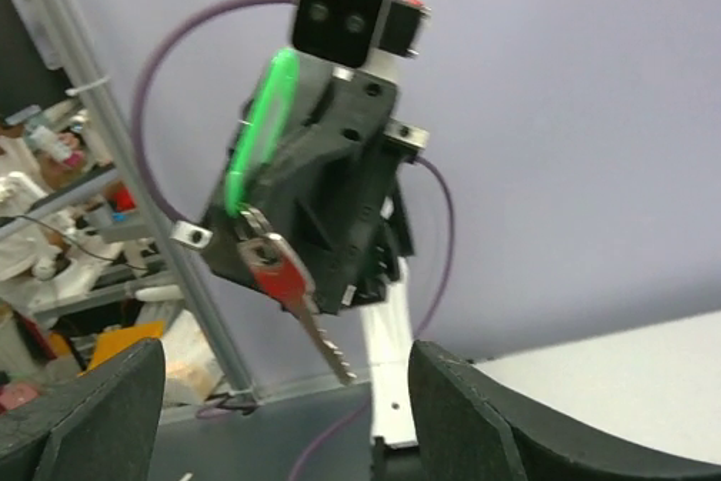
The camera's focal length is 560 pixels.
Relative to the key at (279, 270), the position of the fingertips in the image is lower.
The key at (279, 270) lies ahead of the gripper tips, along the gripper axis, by 3.5 cm.
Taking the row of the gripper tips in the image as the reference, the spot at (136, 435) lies below it.
